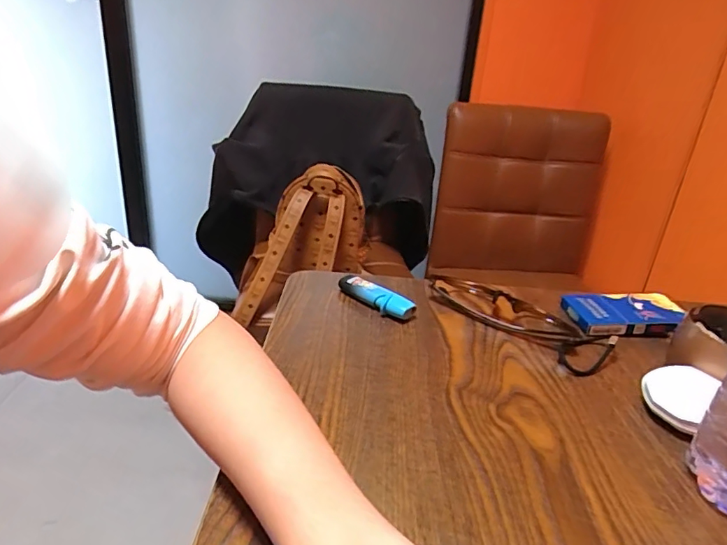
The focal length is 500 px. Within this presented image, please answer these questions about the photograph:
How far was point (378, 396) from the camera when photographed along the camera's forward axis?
0.351 m

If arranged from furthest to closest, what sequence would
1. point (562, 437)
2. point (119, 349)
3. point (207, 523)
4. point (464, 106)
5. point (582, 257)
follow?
point (582, 257), point (464, 106), point (562, 437), point (119, 349), point (207, 523)

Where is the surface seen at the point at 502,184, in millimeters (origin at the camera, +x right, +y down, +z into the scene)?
(369, -234, 1335)

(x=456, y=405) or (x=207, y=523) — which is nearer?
(x=207, y=523)

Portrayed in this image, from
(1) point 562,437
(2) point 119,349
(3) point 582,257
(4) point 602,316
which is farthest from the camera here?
(3) point 582,257

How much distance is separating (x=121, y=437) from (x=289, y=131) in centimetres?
91.0

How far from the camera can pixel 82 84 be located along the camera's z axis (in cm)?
159.0

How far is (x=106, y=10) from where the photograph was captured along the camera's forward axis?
5.104 feet

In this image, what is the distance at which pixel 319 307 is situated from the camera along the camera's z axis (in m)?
0.466

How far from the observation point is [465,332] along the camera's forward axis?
1.457 ft

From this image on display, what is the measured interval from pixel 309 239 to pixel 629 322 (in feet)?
2.543

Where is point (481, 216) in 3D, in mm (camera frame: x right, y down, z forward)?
(315, -151, 1350)

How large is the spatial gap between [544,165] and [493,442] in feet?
3.626

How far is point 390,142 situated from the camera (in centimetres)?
130.7

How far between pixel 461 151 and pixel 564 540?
112.3 centimetres

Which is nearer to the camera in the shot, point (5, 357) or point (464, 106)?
point (5, 357)

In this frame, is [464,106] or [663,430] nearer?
[663,430]

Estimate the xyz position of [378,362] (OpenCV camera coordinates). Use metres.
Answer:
(0.012, 0.070, 0.392)

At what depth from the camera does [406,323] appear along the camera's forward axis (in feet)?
1.459

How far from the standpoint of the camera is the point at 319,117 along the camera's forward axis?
1.351 metres

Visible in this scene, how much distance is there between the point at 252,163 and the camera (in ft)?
4.234

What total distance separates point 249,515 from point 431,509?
9.6 cm

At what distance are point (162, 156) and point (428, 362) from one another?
1593 mm
